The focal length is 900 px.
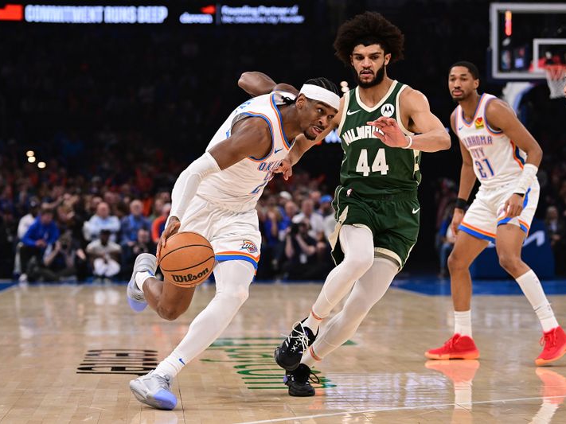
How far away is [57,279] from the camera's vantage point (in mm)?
14799

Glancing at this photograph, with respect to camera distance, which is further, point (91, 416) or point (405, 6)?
point (405, 6)

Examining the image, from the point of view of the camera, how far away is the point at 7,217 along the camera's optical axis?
51.5 feet

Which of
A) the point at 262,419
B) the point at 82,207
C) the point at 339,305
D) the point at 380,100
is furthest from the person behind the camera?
the point at 82,207

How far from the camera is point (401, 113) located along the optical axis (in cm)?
509

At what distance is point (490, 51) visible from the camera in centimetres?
1385

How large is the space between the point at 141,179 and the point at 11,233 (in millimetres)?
4118

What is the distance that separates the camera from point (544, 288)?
514 inches

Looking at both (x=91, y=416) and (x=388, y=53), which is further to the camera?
(x=388, y=53)

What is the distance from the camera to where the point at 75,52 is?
21955 mm

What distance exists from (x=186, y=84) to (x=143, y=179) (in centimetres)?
366

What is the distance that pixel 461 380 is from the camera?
537cm

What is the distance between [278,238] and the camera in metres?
15.5

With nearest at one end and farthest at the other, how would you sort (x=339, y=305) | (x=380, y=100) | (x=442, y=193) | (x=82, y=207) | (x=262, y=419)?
(x=262, y=419) < (x=380, y=100) < (x=339, y=305) < (x=82, y=207) < (x=442, y=193)

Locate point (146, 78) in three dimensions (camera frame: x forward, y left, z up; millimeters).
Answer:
(22127, 3379, 3300)

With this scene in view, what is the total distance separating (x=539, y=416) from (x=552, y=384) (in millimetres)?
996

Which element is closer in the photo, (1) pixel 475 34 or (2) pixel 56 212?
(2) pixel 56 212

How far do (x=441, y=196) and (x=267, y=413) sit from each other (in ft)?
51.5

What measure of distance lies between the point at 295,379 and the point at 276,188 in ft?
48.9

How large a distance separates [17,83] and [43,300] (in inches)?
451

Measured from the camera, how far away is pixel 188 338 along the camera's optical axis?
455 cm

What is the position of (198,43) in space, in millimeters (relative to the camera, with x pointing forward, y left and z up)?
(22142, 2084, 4167)

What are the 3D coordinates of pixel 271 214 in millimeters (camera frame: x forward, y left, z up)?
(15430, 206, -41)
